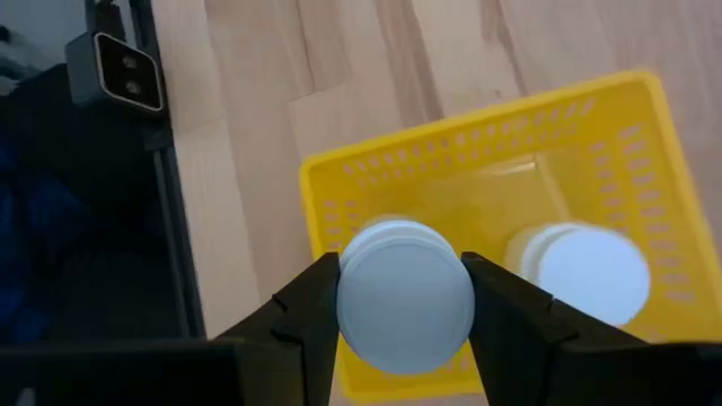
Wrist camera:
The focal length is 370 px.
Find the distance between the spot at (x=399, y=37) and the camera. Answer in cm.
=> 22.4 cm
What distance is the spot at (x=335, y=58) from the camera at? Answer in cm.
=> 23.3 cm
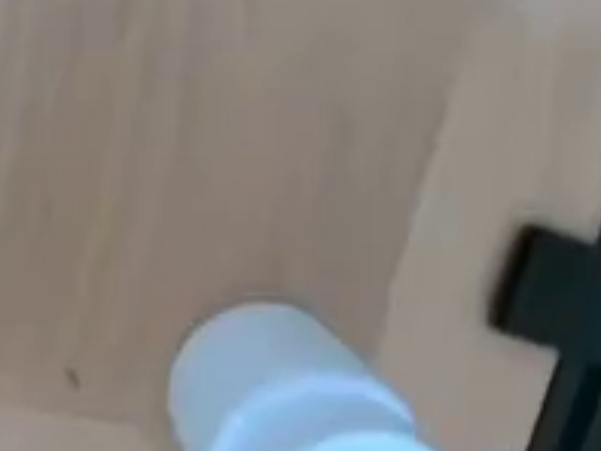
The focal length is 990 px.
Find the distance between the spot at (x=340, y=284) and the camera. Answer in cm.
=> 21.8 cm
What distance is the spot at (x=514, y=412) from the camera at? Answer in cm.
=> 23.5 cm
